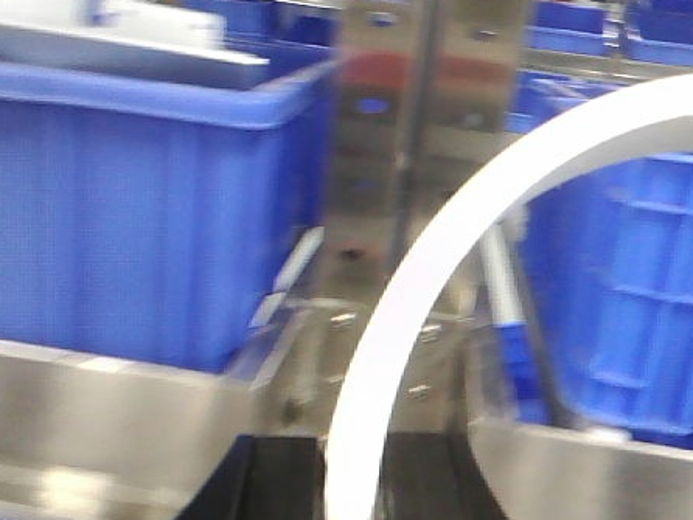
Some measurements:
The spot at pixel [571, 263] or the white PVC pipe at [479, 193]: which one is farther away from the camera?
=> the spot at pixel [571, 263]
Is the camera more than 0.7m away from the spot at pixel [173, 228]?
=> no
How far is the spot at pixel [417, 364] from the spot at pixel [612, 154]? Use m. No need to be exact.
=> 0.34m
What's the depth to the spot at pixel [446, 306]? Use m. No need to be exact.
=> 0.51m
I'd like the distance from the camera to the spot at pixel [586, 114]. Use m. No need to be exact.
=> 0.15m
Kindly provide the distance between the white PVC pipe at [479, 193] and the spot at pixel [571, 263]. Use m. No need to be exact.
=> 0.36m
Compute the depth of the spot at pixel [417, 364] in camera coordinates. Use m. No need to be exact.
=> 0.49m
